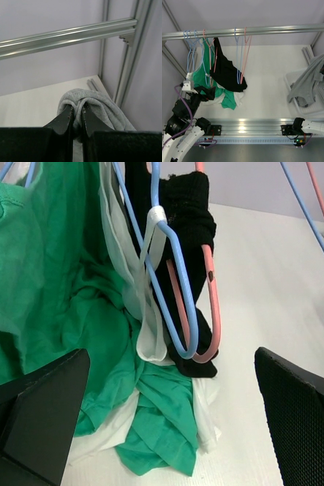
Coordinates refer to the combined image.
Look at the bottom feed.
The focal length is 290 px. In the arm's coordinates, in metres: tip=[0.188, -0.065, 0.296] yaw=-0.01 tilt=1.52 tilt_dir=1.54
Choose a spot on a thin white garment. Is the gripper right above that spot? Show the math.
Thin white garment: pixel (149, 341)
Going straight down, the gripper lands at: (104, 458)
Error right in the image ≈ 0.014 m
Error up in the image ≈ 0.079 m
Image right, in the arm's axes = (cos(yaw), sin(yaw)) = (cos(-0.01), sin(-0.01)) = (1.000, -0.010)
Image up, in the arm's axes = (-sin(yaw), cos(yaw)) = (0.010, 1.000)
Move = error right · image right + error up · image up = 0.014 · (1.000, -0.010) + 0.079 · (0.010, 1.000) = (0.015, 0.079) m
Goal = tip + move = (0.188, -0.065) + (0.015, 0.079) = (0.203, 0.014) m
Length of the move = √(0.015² + 0.079²) = 0.080 m
Lined up (within 0.02 m)? 0.080 ≥ 0.02, so no
